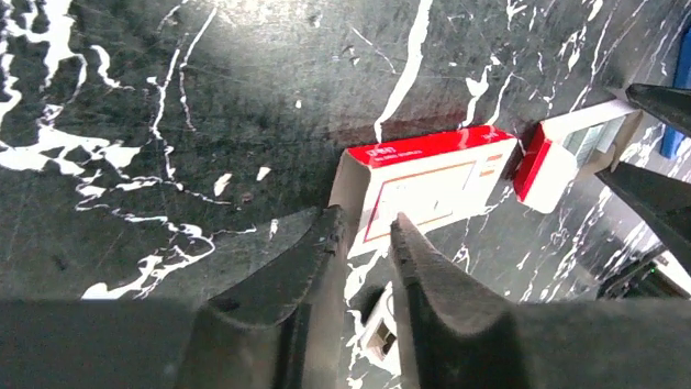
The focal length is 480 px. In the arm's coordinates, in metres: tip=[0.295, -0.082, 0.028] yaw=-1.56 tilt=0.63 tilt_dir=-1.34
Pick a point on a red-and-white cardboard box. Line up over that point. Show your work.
Red-and-white cardboard box: at (425, 177)
Where the gripper would land: (366, 217)
Offset right in the image ≈ 0.023 m
Offset up in the image ≈ 0.005 m
Image right, in the arm's axes = (cos(yaw), sin(yaw)) = (cos(-1.56), sin(-1.56)) = (0.011, -1.000)
Image up, in the arm's axes = (-sin(yaw), cos(yaw)) = (1.000, 0.011)
Move = offset right · image right + offset up · image up = 0.023 · (0.011, -1.000) + 0.005 · (1.000, 0.011) = (0.005, -0.023) m
Goal = tip + move = (0.295, -0.082) + (0.005, -0.023) = (0.300, -0.105) m
Distance to move = √(0.005² + (-0.023)²) = 0.024 m
Already lined up (within 0.02 m)? 0.024 ≥ 0.02, so no
